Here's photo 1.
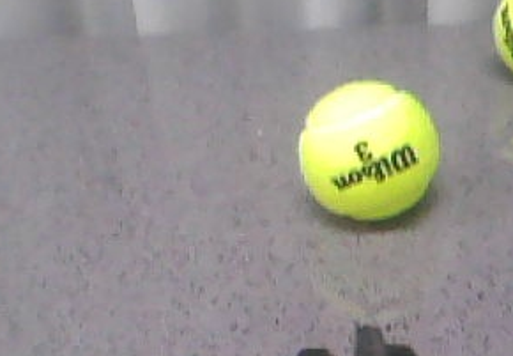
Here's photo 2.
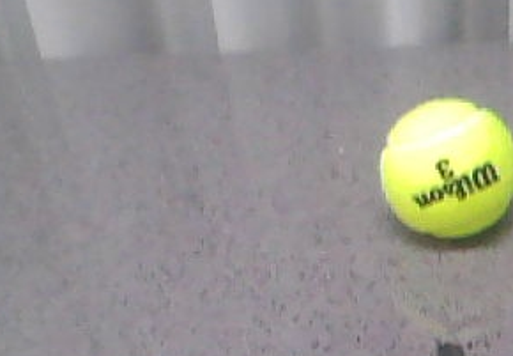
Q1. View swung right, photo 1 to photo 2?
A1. no

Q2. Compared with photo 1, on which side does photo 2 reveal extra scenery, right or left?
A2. left

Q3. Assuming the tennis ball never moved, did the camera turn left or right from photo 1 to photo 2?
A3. left

